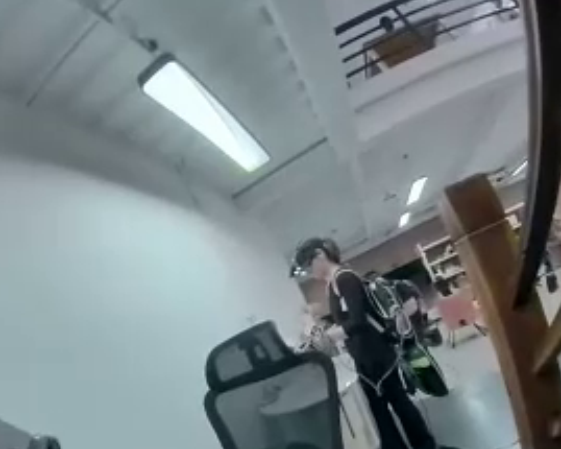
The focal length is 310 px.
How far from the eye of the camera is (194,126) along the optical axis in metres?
1.74

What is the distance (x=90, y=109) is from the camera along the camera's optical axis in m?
1.69

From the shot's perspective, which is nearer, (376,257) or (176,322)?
(176,322)

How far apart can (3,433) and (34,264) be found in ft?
3.58

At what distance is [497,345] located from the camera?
3.034ft

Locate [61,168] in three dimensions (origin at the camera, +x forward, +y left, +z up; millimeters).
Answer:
(1360, 1016, 341)

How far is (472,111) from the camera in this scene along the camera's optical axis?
3857 mm

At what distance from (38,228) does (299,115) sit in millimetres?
2280

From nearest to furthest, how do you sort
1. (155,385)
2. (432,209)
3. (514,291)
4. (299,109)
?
(514,291), (155,385), (299,109), (432,209)

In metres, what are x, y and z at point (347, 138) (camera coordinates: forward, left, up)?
(3.150, -0.627, 0.820)

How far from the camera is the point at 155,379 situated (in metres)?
1.14

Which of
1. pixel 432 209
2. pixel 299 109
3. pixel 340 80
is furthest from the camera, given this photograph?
pixel 432 209

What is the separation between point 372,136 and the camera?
3.25 metres

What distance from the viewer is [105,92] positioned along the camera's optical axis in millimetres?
1657

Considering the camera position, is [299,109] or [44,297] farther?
[299,109]

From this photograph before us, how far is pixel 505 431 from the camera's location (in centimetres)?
152.4

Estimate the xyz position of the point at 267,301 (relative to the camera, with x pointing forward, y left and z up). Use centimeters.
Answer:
(290.2, 10.9, -71.2)

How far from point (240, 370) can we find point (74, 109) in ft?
5.48

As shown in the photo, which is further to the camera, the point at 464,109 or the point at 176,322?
the point at 464,109

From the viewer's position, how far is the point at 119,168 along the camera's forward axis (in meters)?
1.82

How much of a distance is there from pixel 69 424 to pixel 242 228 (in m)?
2.71

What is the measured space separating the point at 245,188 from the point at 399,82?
186.8 cm

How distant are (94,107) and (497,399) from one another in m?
3.42
